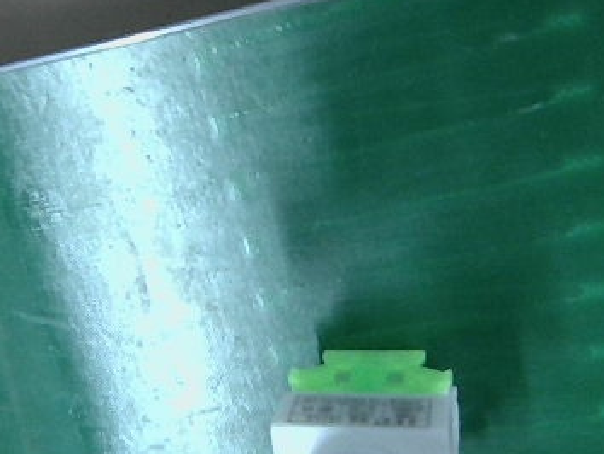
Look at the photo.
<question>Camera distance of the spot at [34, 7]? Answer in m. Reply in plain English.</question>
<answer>The spot at [34, 7] is at a depth of 0.248 metres.</answer>
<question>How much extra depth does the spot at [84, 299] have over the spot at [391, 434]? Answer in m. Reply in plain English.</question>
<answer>Depth-wise, the spot at [84, 299] exceeds the spot at [391, 434] by 0.040 metres.</answer>
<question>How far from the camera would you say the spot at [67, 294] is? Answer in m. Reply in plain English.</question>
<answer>The camera is separated from the spot at [67, 294] by 0.199 metres.</answer>
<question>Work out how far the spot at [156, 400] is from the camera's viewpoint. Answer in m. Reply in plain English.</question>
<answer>The spot at [156, 400] lies at roughly 0.203 metres from the camera.</answer>
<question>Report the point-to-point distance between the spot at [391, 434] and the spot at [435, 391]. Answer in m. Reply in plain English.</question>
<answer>The estimated distance from the spot at [435, 391] to the spot at [391, 434] is 0.019 metres.</answer>
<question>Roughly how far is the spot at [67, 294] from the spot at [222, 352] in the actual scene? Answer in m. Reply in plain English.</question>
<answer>Going straight from the spot at [67, 294] to the spot at [222, 352] covers 0.043 metres.</answer>
